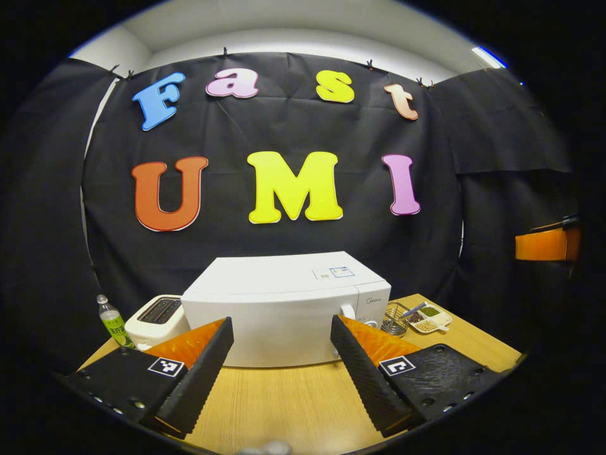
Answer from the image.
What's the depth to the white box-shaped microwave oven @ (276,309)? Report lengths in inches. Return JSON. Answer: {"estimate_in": 12.1}
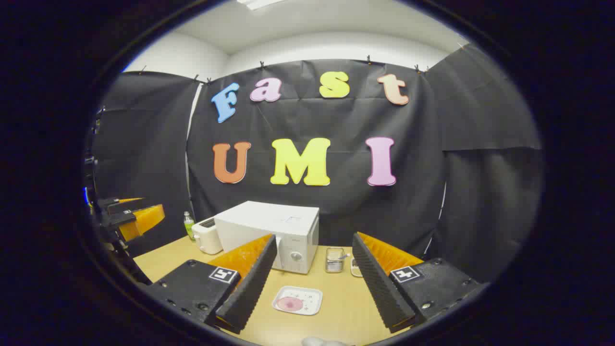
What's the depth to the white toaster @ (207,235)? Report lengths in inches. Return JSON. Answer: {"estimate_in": 21.7}
